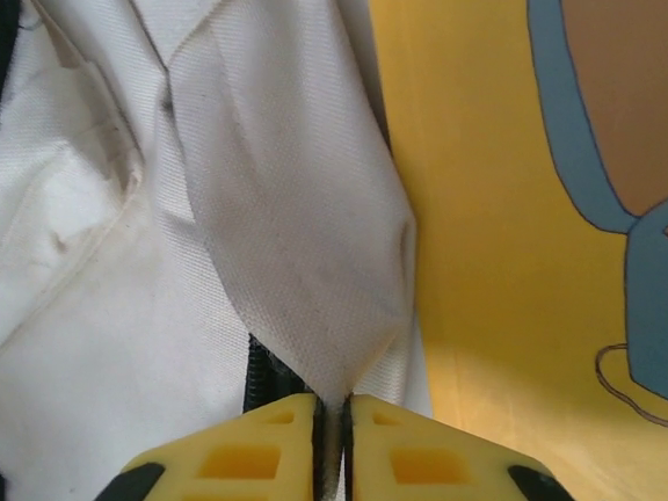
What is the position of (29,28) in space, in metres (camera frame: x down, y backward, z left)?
(-0.063, -0.126, 0.086)

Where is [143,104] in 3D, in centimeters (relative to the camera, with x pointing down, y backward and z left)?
(-4.0, -12.4, 5.3)

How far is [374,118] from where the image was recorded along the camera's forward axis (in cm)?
9.6

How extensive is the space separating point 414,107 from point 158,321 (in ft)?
0.352

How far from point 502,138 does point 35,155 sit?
12.8 cm

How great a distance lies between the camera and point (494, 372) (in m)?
0.097

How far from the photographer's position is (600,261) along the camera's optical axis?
3.13 inches

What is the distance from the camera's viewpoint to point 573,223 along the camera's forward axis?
80 mm

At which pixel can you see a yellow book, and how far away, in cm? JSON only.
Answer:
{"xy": [481, 207], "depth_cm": 8.9}

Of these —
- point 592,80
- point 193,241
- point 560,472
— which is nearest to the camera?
point 592,80

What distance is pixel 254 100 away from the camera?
0.327 ft

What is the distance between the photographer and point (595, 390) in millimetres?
86

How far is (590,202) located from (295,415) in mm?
63

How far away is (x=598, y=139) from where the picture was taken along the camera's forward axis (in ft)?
0.244

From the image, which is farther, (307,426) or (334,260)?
(334,260)

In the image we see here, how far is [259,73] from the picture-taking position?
0.099m

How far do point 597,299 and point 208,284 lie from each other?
93mm

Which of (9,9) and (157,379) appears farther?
(157,379)
